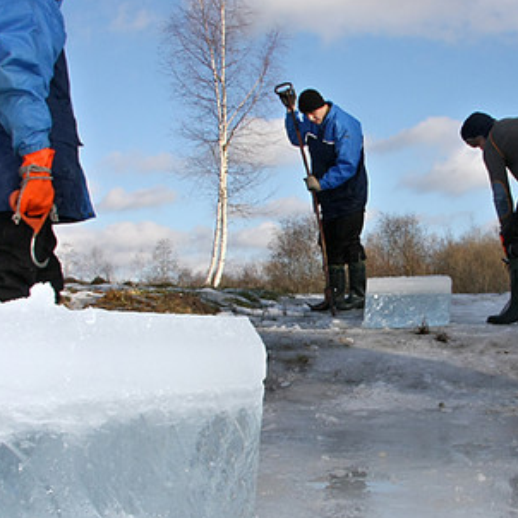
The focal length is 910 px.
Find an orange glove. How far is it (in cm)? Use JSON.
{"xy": [35, 189], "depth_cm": 291.8}
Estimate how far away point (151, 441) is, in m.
1.688
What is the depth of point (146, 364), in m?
1.677
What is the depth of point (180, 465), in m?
1.733
